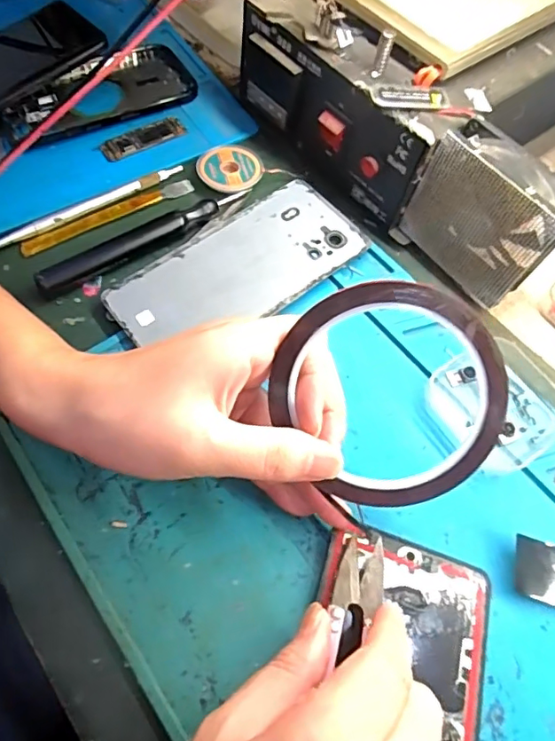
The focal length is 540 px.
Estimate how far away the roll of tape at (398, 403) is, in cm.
22.8
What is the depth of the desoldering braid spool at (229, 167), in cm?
37.8
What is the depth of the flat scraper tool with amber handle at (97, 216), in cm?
36.0
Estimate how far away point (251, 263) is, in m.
0.334
